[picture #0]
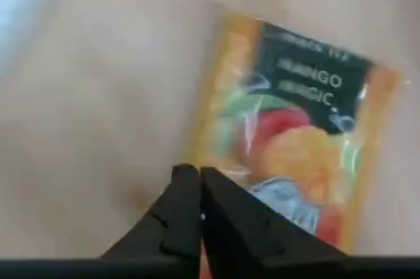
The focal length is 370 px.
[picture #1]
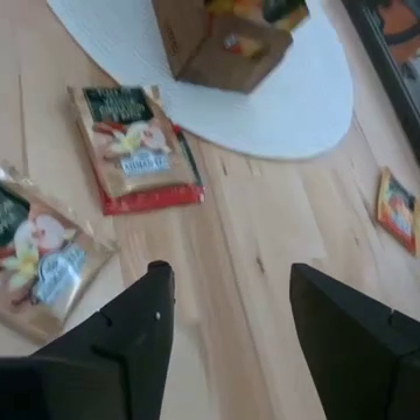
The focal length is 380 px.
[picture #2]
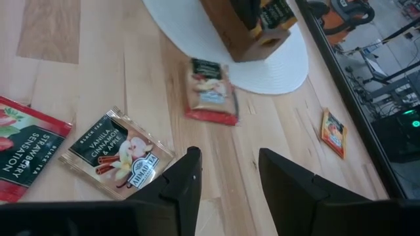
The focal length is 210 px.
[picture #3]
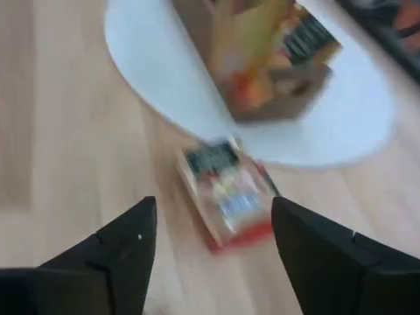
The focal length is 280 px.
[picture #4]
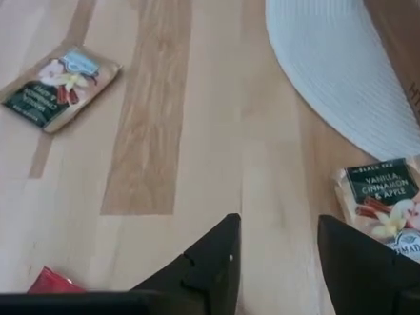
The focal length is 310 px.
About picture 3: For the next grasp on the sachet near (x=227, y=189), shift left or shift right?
right

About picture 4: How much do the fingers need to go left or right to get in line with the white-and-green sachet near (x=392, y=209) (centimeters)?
7.8 right

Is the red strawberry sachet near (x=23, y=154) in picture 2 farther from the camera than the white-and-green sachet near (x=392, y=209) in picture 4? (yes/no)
No.

